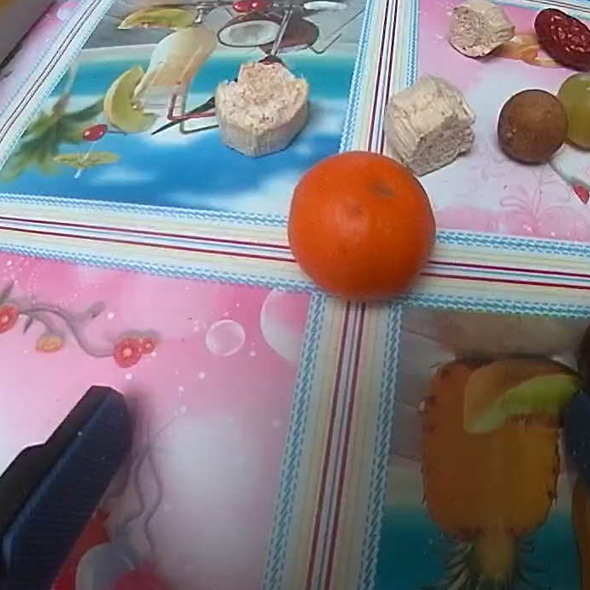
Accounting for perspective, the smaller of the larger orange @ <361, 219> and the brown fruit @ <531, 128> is the brown fruit.
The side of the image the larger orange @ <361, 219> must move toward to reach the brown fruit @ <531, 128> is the right.
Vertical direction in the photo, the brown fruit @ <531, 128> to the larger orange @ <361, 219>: down.
